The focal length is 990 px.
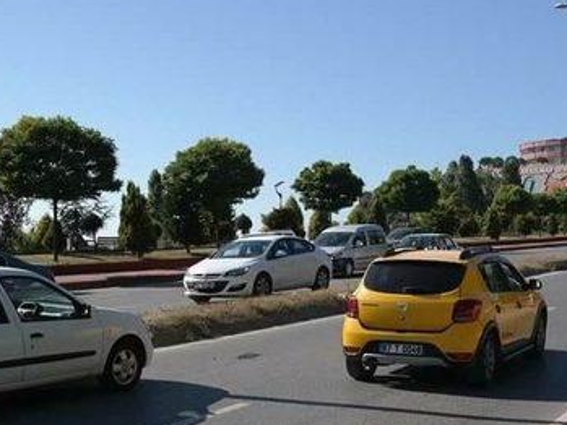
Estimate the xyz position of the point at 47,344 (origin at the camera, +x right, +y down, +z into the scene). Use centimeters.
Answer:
(-224, 127, 961)

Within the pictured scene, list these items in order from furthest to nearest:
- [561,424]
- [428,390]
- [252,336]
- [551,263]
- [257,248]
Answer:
[551,263] > [257,248] > [252,336] > [428,390] > [561,424]

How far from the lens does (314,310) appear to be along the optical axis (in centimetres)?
1890

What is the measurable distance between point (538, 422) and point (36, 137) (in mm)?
36987

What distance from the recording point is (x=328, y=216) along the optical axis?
71425 mm

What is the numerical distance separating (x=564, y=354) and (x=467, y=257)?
328cm

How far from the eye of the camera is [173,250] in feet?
180

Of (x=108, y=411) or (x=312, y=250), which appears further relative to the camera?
(x=312, y=250)

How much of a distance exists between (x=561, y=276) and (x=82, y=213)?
1543 inches

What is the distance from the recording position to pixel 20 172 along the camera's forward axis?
43.0 m

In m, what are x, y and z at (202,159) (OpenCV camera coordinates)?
(-4.40, -2.87, 54.42)

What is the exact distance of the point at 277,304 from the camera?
18215mm

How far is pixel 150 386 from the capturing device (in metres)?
11.0

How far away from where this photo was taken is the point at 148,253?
50060 mm

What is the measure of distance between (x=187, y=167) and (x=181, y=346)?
4039cm

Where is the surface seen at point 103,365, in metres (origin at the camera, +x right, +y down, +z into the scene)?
(-1.86, 1.59, 10.37)

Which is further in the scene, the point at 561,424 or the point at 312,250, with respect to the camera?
the point at 312,250

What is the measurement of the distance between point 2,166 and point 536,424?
37604 millimetres

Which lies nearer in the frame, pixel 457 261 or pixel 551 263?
pixel 457 261

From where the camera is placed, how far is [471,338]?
1063cm

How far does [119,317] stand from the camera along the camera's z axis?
421 inches

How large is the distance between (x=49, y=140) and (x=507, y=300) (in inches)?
1355

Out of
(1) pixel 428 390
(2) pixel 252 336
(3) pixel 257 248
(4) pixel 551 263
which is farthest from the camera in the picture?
(4) pixel 551 263
